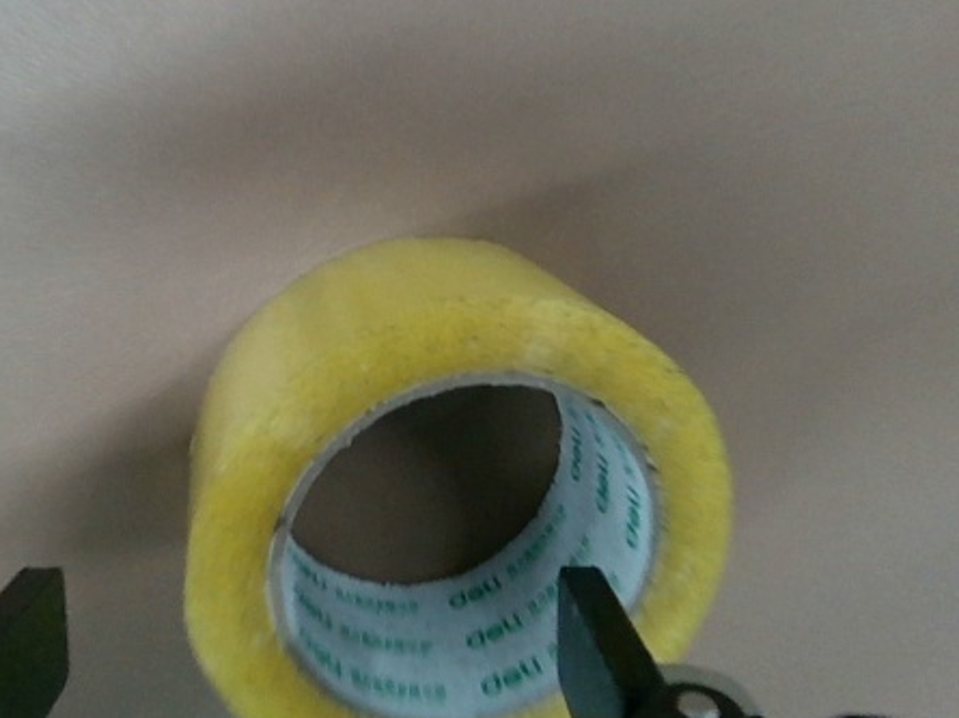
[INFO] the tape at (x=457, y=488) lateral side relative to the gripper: right
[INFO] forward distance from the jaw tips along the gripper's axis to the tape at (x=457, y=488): 2 inches
